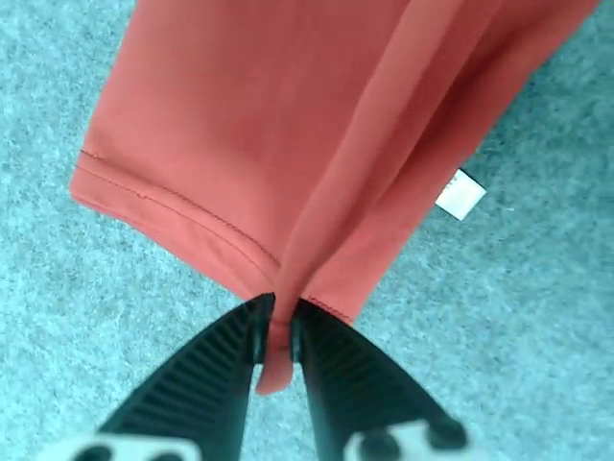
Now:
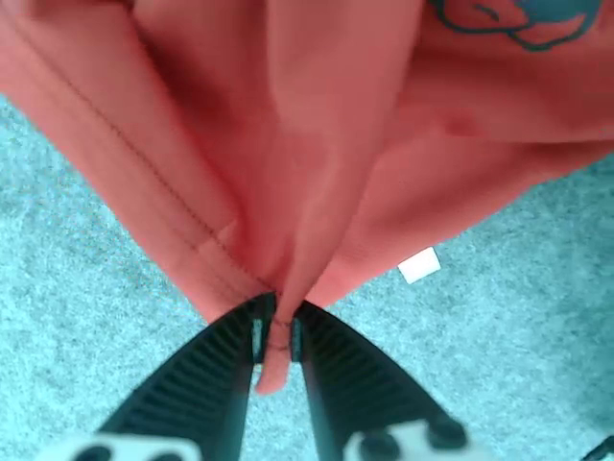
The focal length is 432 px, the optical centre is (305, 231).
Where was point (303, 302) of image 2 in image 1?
on the gripper
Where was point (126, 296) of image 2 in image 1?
hidden
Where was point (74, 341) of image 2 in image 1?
hidden
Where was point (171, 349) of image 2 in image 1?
hidden
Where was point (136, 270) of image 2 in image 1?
hidden
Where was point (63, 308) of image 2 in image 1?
hidden
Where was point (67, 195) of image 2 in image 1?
[149, 297]
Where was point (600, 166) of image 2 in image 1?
out of view
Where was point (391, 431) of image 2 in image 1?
on the gripper
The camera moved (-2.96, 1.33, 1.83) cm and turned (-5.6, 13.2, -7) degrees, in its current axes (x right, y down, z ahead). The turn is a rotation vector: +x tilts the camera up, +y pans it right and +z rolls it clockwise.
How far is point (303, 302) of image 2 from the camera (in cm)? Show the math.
Match in image 1: it moves with the camera, so can't triangulate
Estimated depth ≈ 13.1 cm
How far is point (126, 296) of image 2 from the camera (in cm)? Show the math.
Match in image 1: hidden, so can't triangulate
Estimated depth ≈ 17.8 cm
